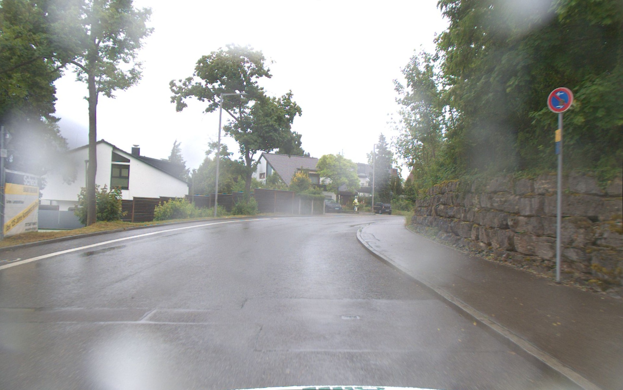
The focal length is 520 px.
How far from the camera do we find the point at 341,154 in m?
67.5

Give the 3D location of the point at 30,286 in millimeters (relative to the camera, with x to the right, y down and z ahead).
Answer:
(-4581, 1439, 8401)

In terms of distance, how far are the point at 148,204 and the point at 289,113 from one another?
43.9ft

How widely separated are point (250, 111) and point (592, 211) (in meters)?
36.7

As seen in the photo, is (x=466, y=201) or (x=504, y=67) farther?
(x=466, y=201)

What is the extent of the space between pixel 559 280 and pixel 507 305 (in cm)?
229

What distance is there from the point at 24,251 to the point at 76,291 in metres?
6.52

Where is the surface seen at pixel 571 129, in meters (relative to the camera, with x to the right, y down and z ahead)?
(4.67, -1.08, 9.61)

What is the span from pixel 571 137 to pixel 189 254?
9.02 m

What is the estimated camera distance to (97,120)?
21.5 meters

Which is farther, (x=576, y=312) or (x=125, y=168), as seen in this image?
(x=125, y=168)

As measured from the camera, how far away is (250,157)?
138 ft

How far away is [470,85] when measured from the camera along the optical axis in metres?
13.2

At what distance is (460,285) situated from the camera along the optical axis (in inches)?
338

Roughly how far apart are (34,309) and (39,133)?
73.6ft

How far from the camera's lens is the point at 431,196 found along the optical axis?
2369cm

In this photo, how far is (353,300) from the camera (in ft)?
25.4

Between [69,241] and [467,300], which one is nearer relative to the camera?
[467,300]

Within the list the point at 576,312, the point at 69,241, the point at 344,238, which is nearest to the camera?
the point at 576,312

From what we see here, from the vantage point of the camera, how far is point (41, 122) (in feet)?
86.2

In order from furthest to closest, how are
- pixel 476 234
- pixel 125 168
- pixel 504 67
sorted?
pixel 125 168
pixel 476 234
pixel 504 67

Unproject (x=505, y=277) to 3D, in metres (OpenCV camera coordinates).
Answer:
(3.45, 1.48, 9.56)

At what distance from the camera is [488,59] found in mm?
13820
